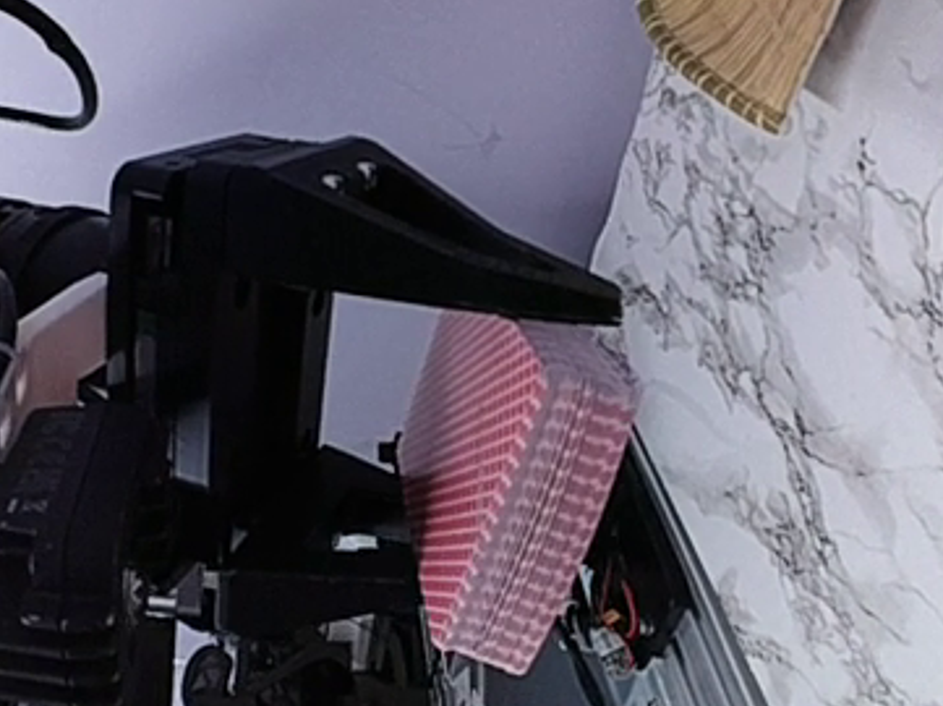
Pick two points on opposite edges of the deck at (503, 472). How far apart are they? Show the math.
True size ~ 6.6 cm
Endpoints: (447, 653), (549, 326)
Size in pixels = sqrt((549 - 447)**2 + (653 - 326)**2) = 343 px
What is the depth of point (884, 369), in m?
0.319
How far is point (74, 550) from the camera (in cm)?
10.6
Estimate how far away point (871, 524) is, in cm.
31.3
